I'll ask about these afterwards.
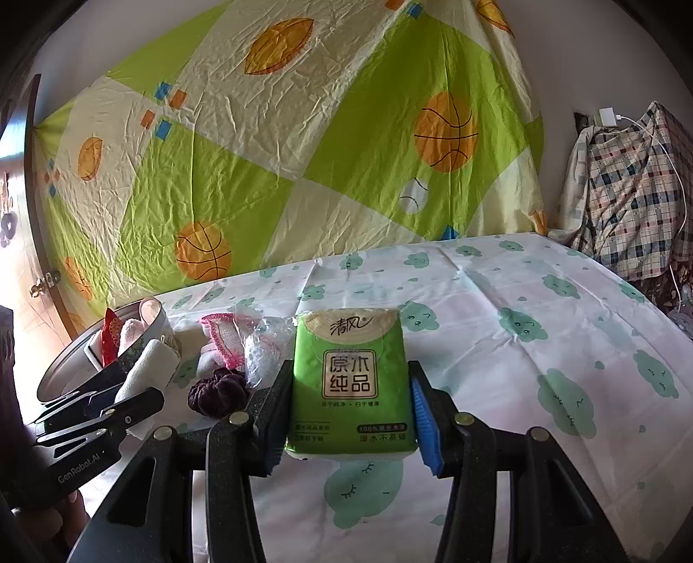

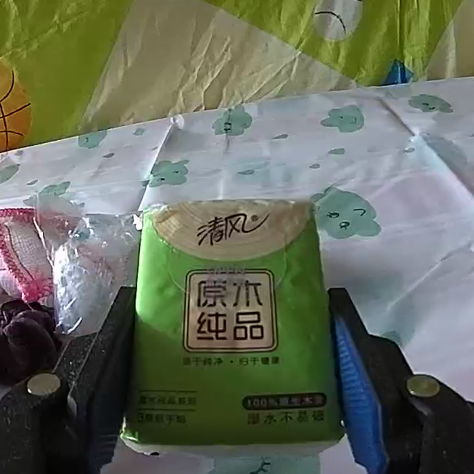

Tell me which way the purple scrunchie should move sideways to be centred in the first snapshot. right
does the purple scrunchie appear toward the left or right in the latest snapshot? left
